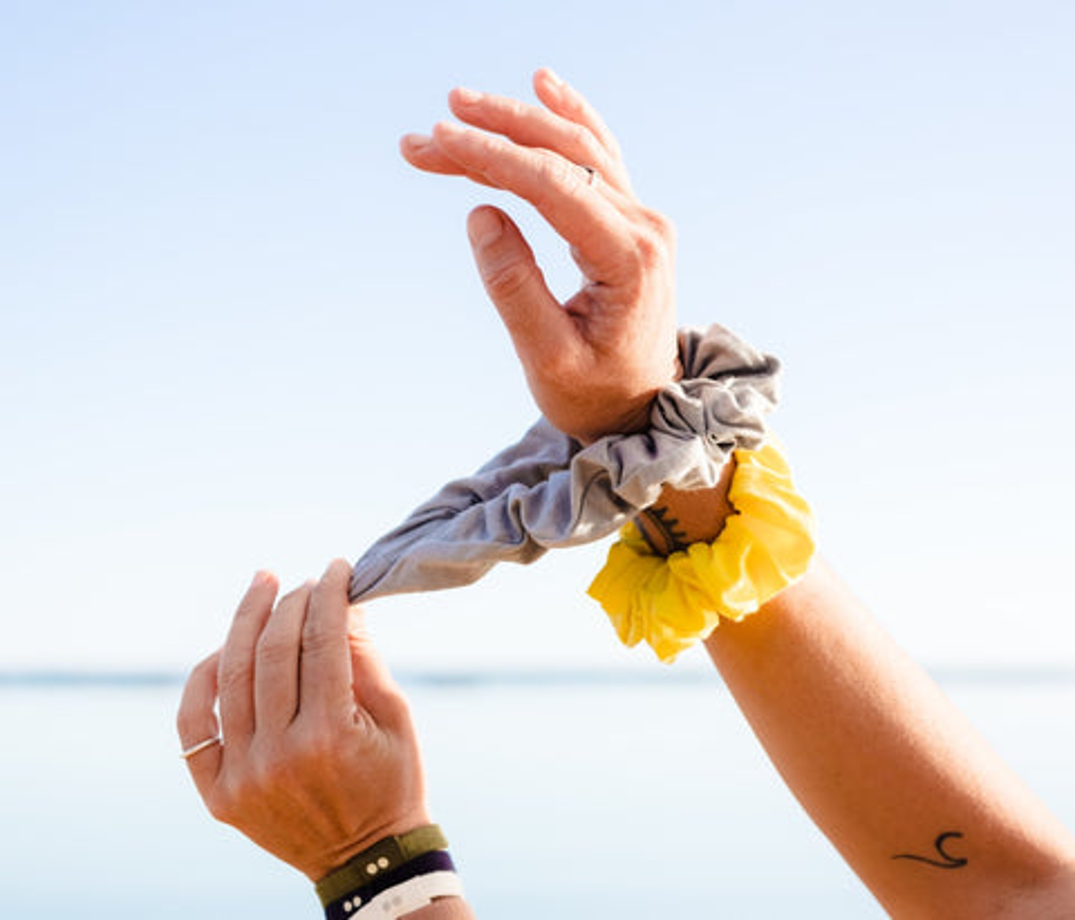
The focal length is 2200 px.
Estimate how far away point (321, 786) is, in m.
0.93
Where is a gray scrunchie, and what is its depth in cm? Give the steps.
Pixel: (581, 477)
Edges: (352, 594), (778, 370)
Apparent span = √((778 − 352)² + (594 − 370)²) = 481 px
Physical span ≈ 20.2 cm
Depth = focal length × physical span ÷ apparent span = 2200 × 20.2 ÷ 481 = 92.4 cm
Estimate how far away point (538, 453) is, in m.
0.97
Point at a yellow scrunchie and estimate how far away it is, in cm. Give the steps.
Pixel: (715, 565)
Edges: (617, 630), (805, 500)
Apparent span = √((805 − 617)² + (630 − 500)²) = 229 px
Physical span ≈ 9.7 cm
Depth = focal length × physical span ÷ apparent span = 2200 × 9.7 ÷ 229 = 93.2 cm
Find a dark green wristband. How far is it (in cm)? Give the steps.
Pixel: (379, 860)
Edges: (319, 892), (442, 831)
Apparent span = √((442 − 319)² + (892 − 831)²) = 137 px
Physical span ≈ 5.8 cm
Depth = focal length × physical span ÷ apparent span = 2200 × 5.8 ÷ 137 = 93.1 cm
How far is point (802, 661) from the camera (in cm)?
97.5
